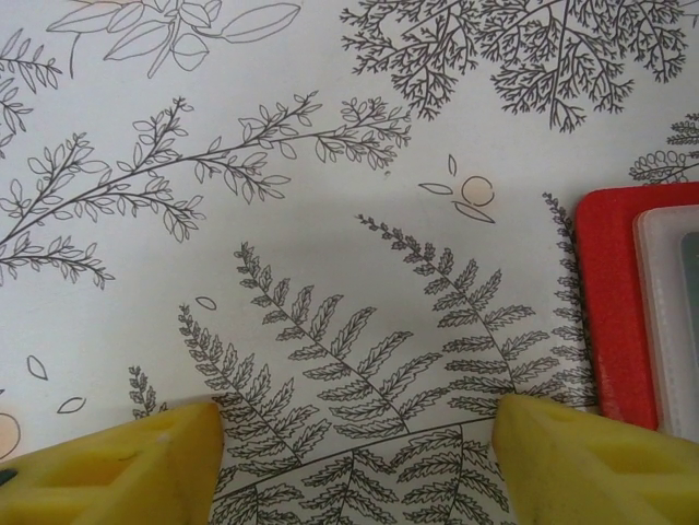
Query: How far into the scene is the spot at pixel (442, 176), counting from the camera (centimetres)?
Result: 10.0
Query: How far into the scene is the spot at pixel (164, 253), counting from the camera (centimetres)?
Result: 10.0
Query: How far into the scene is the spot at pixel (152, 360), counting from the camera (centimetres)?
Result: 9.8
Query: How far into the scene is the spot at pixel (674, 151), counting from the camera (centimetres)?
Result: 9.8
